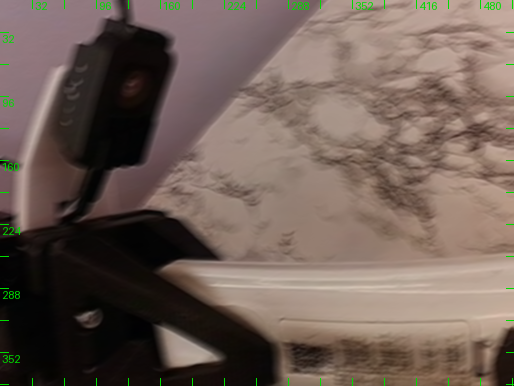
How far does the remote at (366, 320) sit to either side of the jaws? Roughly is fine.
1 cm to the right.

